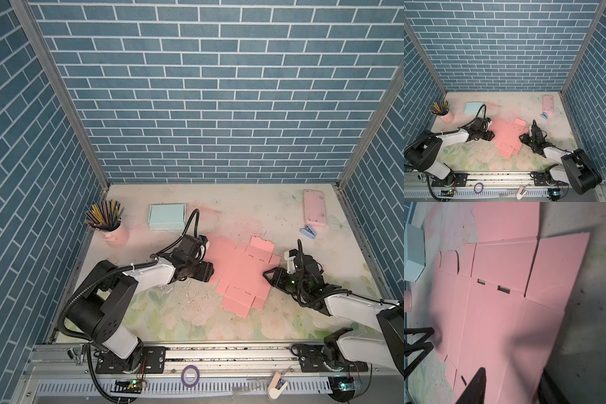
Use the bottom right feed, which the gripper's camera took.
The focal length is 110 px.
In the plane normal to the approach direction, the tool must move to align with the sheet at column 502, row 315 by 0.2 inches to the left and 1.1 inches up.
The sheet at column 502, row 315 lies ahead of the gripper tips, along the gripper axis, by 1.5 inches.
